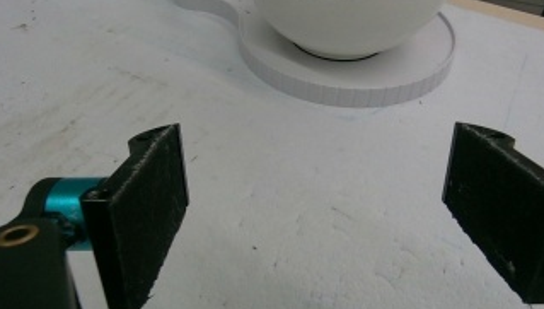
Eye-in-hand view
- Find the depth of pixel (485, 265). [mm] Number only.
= 165
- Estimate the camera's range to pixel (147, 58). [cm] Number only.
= 28.4
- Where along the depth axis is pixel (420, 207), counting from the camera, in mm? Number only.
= 188
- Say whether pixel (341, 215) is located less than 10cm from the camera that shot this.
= No.
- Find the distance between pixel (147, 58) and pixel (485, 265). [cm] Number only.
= 25.7
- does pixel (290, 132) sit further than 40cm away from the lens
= No.
